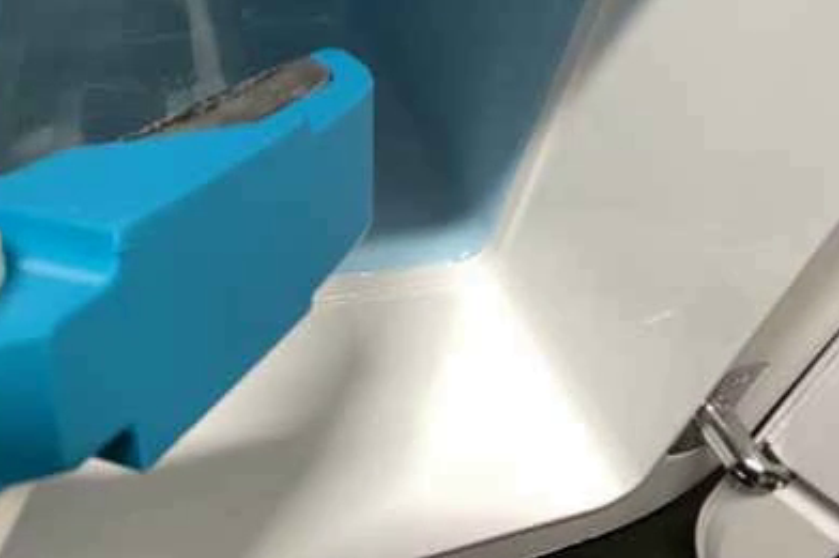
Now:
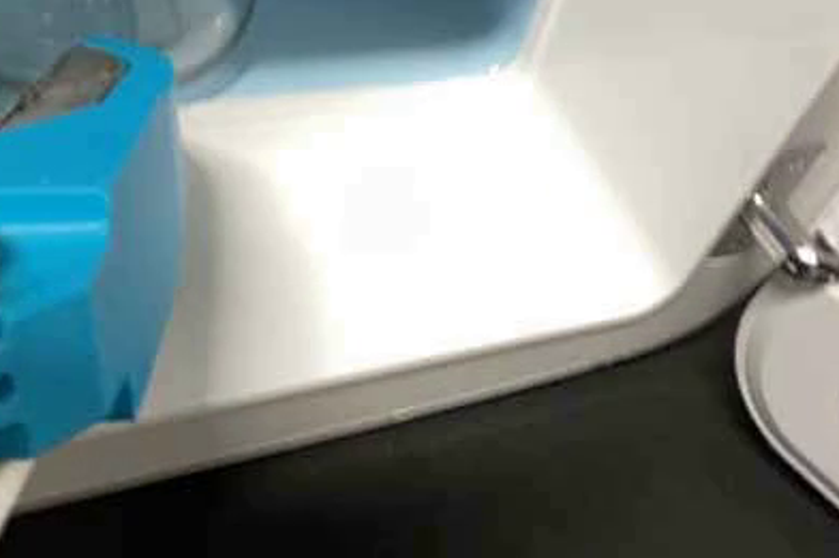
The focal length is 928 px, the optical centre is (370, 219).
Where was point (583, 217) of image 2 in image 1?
[551, 404]
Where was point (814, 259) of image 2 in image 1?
[760, 468]
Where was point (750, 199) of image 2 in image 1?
[702, 406]
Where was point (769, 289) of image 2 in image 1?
[724, 486]
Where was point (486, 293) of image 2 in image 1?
[463, 487]
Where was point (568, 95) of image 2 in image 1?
[535, 284]
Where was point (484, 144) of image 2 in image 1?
[459, 329]
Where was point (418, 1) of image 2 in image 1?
[396, 183]
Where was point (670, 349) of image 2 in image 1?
[635, 527]
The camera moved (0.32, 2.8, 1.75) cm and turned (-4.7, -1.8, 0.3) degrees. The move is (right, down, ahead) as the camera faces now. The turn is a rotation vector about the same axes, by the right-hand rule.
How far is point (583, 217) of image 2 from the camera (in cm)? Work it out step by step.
Match in image 1: (551, 404)
Lens distortion: small
With the camera's turn undone = (551, 404) rotated by (4.7, 1.8, -0.3) degrees = (580, 326)
Shift in y = 326 − 217 = 109 px
Pixels from centre = 326 − 219 = 107 px
Depth = (focal length × move down − pixels from centre × move ahead) / shift = (928 × 2.8 − 107 × 1.75) / 109 = (2598.4 − 187.25) / 109 = 2411.15 / 109 = 22.1 cm
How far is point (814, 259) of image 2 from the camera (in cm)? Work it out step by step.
Match in image 1: (760, 468)
Lens distortion: small
With the camera's turn undone = (760, 468) rotated by (4.7, 1.8, -0.3) degrees = (788, 389)
Shift in y = 389 − 259 = 130 px
Pixels from centre = 389 − 219 = 170 px
Depth = (focal length × move down − pixels from centre × move ahead) / shift = (928 × 2.8 − 170 × 1.75) / 130 = (2598.4 − 297.5) / 130 = 2300.9 / 130 = 17.7 cm
